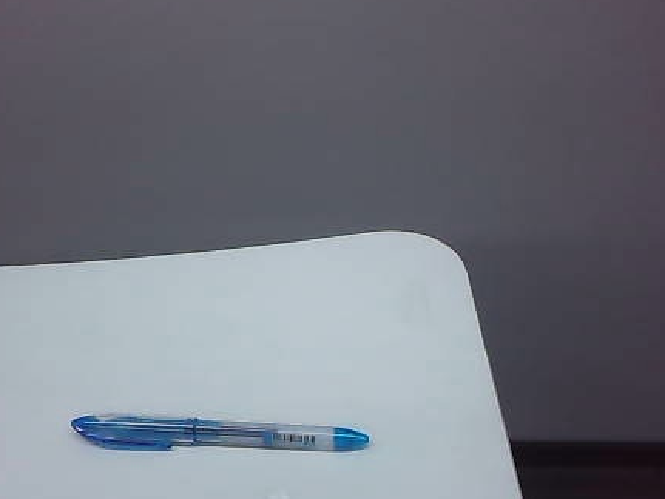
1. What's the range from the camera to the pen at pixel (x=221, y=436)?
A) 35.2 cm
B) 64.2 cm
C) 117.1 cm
A
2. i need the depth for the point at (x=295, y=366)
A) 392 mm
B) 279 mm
A
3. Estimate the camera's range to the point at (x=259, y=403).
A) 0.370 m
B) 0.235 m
A
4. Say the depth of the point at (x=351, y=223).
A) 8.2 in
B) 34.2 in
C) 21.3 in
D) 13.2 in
B
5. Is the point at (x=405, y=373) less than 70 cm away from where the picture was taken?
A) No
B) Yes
B
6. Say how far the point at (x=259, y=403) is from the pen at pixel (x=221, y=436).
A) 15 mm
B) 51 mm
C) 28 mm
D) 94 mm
C
